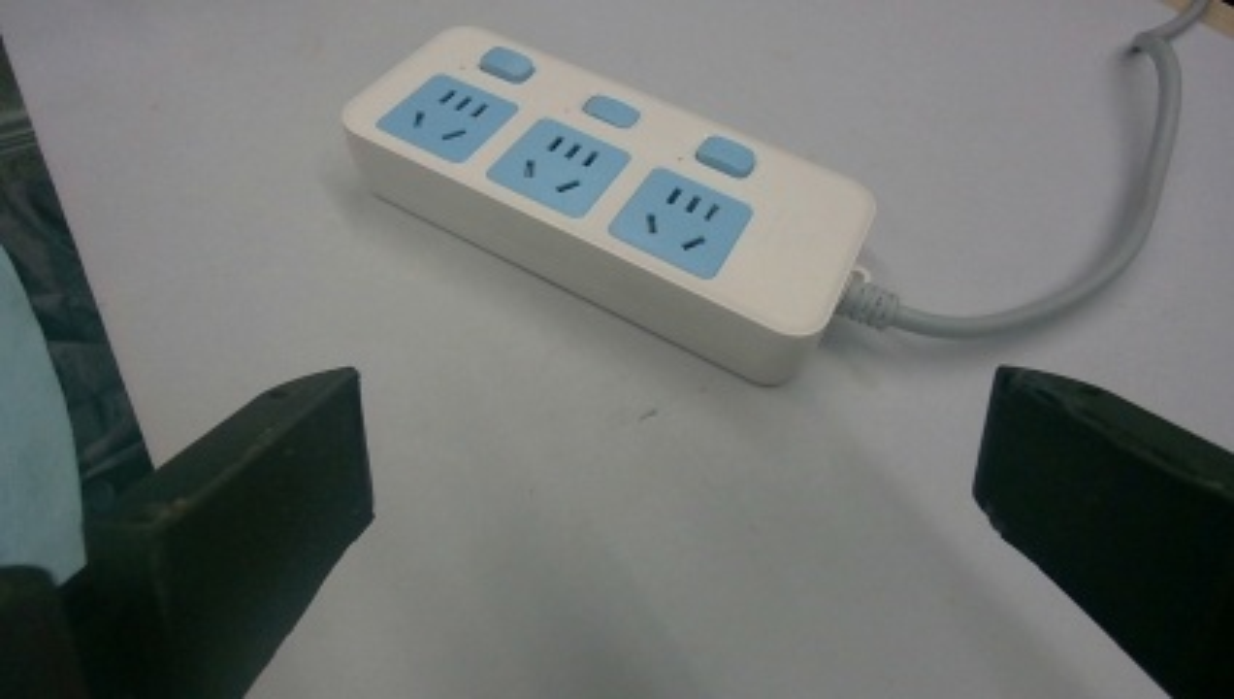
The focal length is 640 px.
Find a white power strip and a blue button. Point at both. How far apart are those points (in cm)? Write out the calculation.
White power strip: at (699, 231), depth ~ 18.4 cm
Blue button: at (723, 152), depth ~ 20.0 cm
Gap in the image plane ~ 3.0 cm
Depth gap = 20.0 - 18.4 = 1.6 cm
Distance = sqrt(gap in the image plane**2 + depth gap**2) = sqrt(3.0**2 + 1.6**2) = 3.4 cm
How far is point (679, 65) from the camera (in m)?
0.276
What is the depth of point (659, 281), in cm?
17.6
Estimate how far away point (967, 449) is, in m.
0.185
